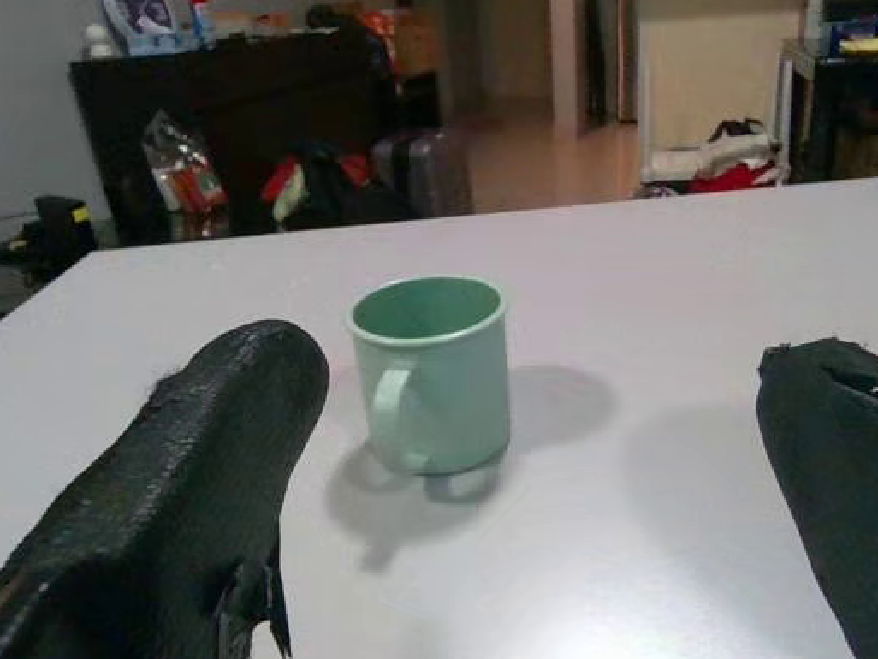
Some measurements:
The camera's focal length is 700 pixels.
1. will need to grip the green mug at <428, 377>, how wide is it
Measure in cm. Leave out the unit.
6.9
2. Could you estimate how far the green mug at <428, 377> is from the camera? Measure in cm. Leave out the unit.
30.3
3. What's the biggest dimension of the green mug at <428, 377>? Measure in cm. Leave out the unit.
10.0
